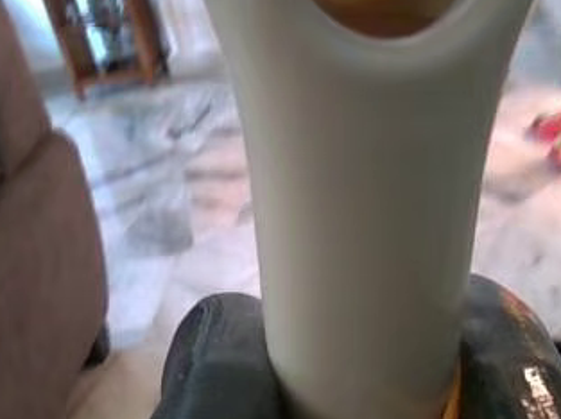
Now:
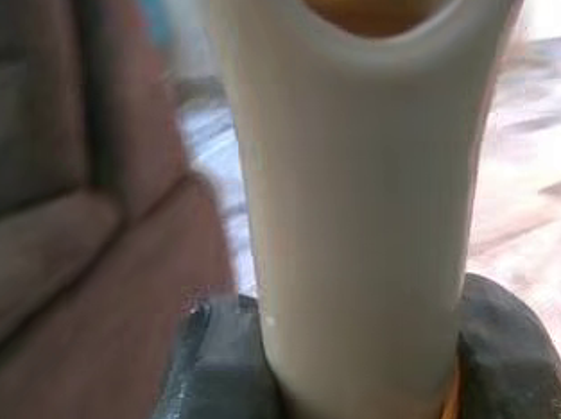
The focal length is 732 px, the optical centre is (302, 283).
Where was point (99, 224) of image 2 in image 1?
out of view
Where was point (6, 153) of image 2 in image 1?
out of view
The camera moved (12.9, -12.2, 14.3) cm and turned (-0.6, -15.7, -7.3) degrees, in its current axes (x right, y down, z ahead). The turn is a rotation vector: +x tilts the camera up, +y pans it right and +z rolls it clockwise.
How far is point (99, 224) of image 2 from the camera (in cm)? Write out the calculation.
Same point in image 1: out of view, so can't triangulate
Depth ≈ 92.2 cm
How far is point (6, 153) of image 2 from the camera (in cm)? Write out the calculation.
Same point in image 1: out of view, so can't triangulate
Depth ≈ 87.3 cm
